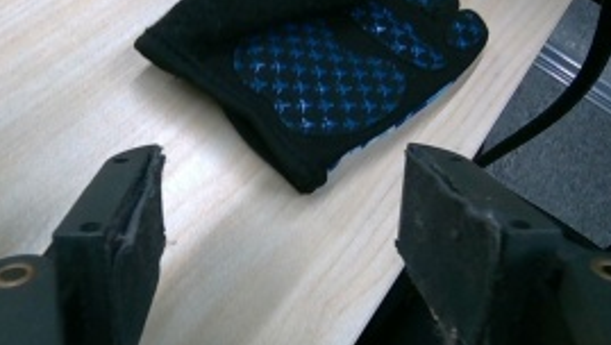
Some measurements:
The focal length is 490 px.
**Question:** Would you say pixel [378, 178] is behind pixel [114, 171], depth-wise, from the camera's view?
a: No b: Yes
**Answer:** b

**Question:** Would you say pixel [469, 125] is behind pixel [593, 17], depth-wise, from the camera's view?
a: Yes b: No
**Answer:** b

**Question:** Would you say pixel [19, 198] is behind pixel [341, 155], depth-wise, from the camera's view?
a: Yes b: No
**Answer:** b

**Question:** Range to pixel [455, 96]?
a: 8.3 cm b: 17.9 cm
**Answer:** b

